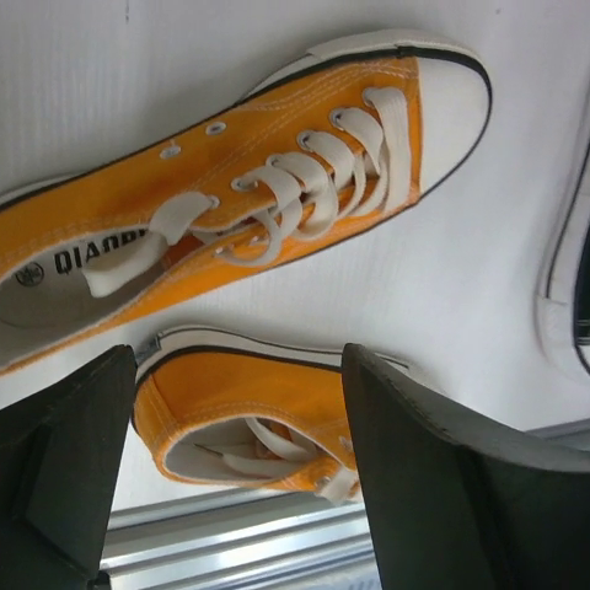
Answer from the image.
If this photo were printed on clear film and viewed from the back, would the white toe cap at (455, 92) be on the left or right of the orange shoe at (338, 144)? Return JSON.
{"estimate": "left"}

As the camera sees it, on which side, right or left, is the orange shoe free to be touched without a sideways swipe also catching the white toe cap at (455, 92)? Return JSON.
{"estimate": "left"}

